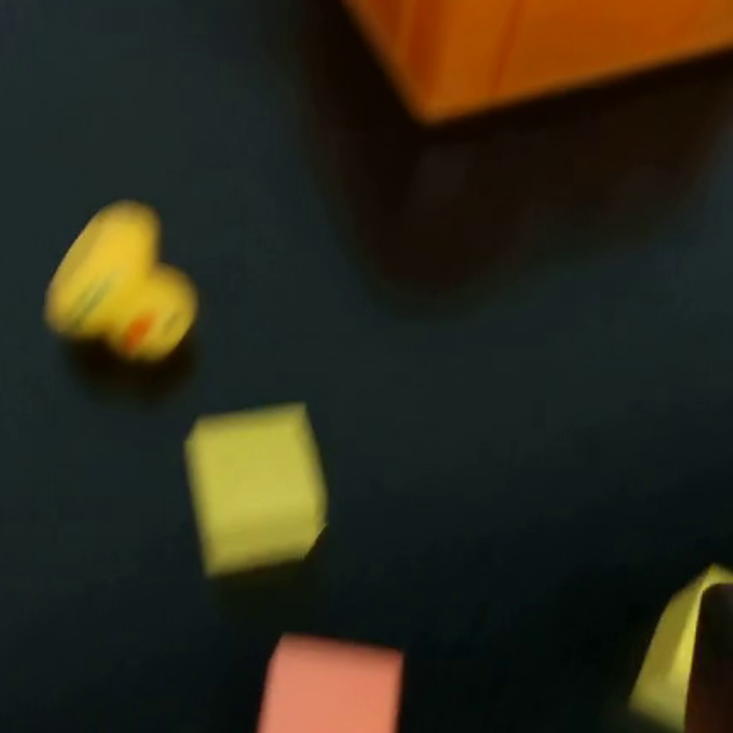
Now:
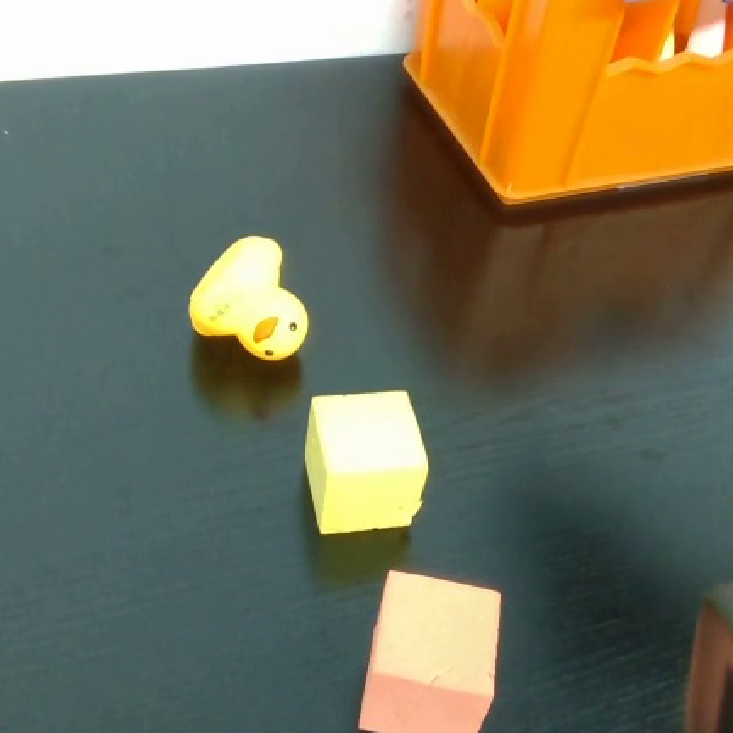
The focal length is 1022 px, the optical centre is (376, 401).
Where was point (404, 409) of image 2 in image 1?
[296, 435]
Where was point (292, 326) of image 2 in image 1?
[172, 318]
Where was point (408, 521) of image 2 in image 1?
[304, 554]
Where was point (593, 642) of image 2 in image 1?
[503, 680]
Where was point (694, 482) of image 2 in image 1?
[626, 473]
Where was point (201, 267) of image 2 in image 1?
[75, 224]
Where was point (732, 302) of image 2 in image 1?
[685, 234]
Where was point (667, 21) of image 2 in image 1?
out of view
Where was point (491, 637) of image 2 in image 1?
[381, 723]
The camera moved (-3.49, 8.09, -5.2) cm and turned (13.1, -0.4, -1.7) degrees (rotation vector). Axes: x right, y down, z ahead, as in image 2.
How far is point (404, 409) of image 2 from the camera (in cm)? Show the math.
Same point in image 1: (296, 435)
Lens distortion: small
With the camera's turn undone = (296, 435) rotated by (-13.1, 0.4, 1.7) degrees = (296, 672)
Parallax in y = 672 - 409 = 263 px
Pixels from centre = 672 - 401 = 271 px
Depth = (focal length · move down - pixels from centre · move ahead) / parallax = (1022 · 8.09 - 271 · (-5.2)) / 263 = (8267.98 - (-1409.2)) / 263 = 9677.18 / 263 = 36.8 cm
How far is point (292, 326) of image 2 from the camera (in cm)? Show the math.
Same point in image 1: (172, 318)
Lens distortion: small
With the camera's turn undone = (172, 318) rotated by (-13.1, 0.4, 1.7) degrees = (177, 547)
Parallax in y = 547 - 326 = 221 px
Pixels from centre = 547 - 401 = 146 px
Depth = (focal length · move down - pixels from centre · move ahead) / parallax = (1022 · 8.09 - 146 · (-5.2)) / 221 = (8267.98 - (-759.2)) / 221 = 9027.18 / 221 = 40.8 cm
